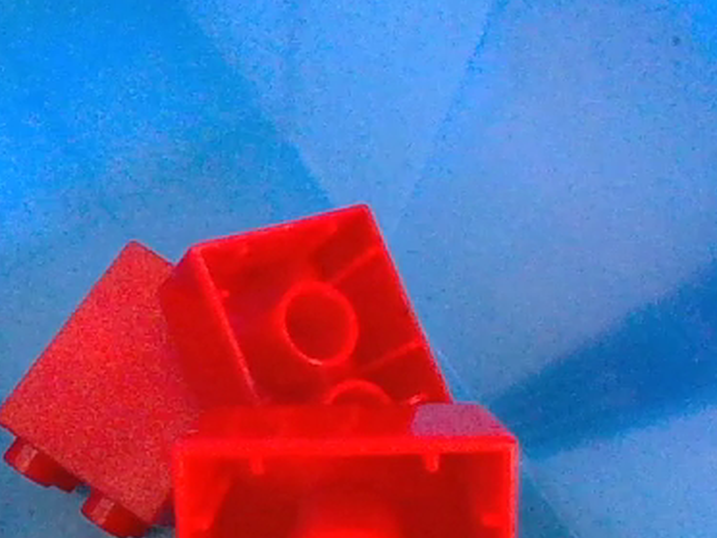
camera to the blue bin at column 631, row 172 distance pls
Reply in plain English. -> Seen from the camera, the blue bin at column 631, row 172 lies at a depth of 86 millimetres.
camera to point column 280, row 282 distance pls
Reply in plain English. -> Seen from the camera, point column 280, row 282 lies at a depth of 109 millimetres.
camera to point column 345, row 382 distance pls
Reply in plain English. -> Seen from the camera, point column 345, row 382 lies at a depth of 101 millimetres.
